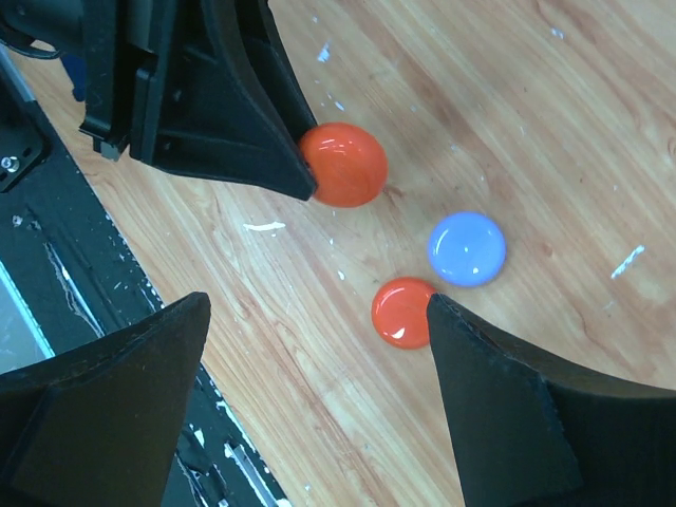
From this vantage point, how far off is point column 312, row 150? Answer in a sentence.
The image puts point column 312, row 150 at a depth of 20.0 centimetres.
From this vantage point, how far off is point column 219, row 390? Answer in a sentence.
The image puts point column 219, row 390 at a depth of 32.8 centimetres.
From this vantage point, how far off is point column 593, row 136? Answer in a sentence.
The image puts point column 593, row 136 at a depth of 26.4 centimetres.
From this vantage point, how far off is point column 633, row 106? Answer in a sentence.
The image puts point column 633, row 106 at a depth of 25.8 centimetres.
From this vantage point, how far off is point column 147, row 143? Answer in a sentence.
The image puts point column 147, row 143 at a depth of 17.1 centimetres.
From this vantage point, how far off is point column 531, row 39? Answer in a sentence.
The image puts point column 531, row 39 at a depth of 27.2 centimetres.
